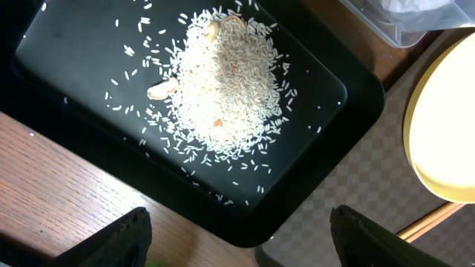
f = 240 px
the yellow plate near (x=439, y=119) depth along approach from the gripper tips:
0.156 meters
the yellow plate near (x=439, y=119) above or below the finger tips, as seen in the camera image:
above
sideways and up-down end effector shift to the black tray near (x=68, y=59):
0.138 meters to the left, 0.041 meters up
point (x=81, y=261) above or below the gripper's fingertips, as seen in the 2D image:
below
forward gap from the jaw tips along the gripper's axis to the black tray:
0.128 meters
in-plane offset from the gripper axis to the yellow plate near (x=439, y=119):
0.206 meters to the right, 0.022 meters down
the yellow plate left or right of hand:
right
